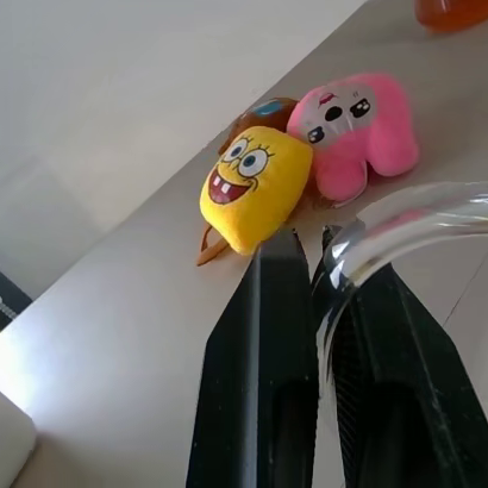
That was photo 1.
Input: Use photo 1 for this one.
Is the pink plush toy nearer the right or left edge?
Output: right
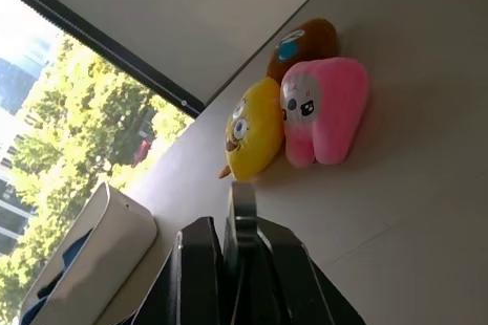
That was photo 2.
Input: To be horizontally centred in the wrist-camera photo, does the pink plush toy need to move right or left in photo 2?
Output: left
